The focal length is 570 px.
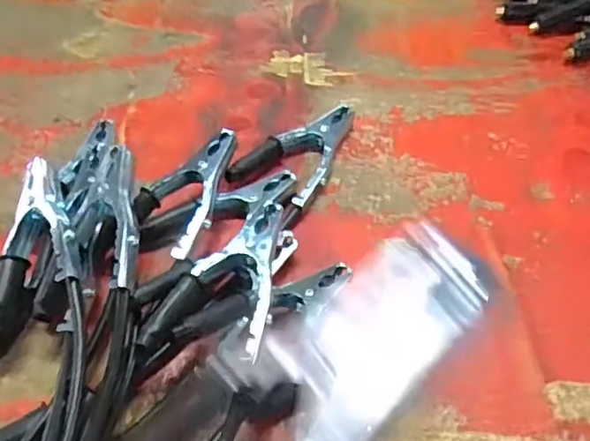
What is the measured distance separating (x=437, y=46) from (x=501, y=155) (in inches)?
7.40

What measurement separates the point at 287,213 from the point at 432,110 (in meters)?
0.212

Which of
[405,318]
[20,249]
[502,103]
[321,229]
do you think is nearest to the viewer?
[405,318]

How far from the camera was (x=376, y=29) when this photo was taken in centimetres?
70.5

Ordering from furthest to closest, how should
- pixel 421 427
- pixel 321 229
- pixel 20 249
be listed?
1. pixel 321 229
2. pixel 20 249
3. pixel 421 427

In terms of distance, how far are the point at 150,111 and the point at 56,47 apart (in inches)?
7.13

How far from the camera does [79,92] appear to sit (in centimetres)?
64.8

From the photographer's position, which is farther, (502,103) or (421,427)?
(502,103)

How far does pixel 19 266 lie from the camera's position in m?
0.439

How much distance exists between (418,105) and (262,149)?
0.608 ft

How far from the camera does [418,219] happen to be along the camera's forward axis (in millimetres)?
515

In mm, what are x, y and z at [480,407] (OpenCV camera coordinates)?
(133, 134, 411)

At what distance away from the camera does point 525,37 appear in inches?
27.54

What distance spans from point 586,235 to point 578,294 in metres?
0.067

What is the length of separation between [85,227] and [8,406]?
14.0cm

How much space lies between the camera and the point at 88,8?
29.52 inches

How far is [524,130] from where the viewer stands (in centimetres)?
58.8

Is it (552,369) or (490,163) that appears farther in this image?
(490,163)

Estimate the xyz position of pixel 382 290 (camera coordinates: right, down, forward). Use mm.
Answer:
(26, 21, 169)

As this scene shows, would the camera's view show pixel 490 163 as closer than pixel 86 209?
No

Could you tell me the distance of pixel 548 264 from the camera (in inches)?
19.27

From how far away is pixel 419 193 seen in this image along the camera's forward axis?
0.538 meters

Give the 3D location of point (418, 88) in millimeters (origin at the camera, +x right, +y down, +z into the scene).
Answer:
(136, -146, 632)
